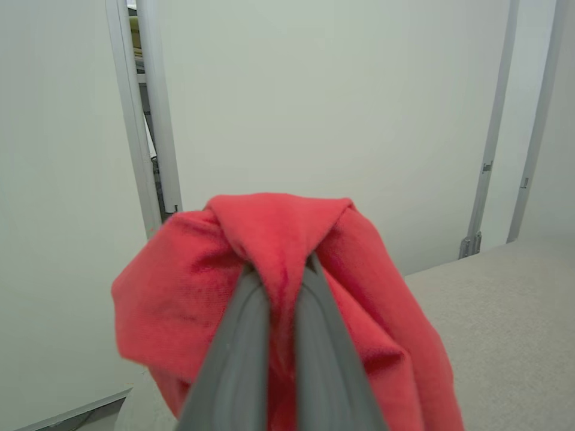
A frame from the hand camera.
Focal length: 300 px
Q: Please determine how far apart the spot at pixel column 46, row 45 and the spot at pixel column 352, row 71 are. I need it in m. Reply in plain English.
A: Around 0.575 meters.
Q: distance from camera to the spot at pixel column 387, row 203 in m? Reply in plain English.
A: Looks like 0.866 meters.
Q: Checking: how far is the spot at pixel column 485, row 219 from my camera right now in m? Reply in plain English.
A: Estimated at 1.112 meters.
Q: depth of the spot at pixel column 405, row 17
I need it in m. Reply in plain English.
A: Its depth is about 0.672 meters.
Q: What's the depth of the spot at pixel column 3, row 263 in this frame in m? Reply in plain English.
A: The spot at pixel column 3, row 263 sits about 0.478 meters away.
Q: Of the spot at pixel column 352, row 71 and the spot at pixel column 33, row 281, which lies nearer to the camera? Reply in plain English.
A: The spot at pixel column 33, row 281 is closer to the camera.
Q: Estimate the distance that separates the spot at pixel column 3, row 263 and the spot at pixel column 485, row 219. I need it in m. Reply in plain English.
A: 1.403 meters
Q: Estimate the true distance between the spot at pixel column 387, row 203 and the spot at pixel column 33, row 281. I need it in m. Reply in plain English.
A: About 0.852 meters.
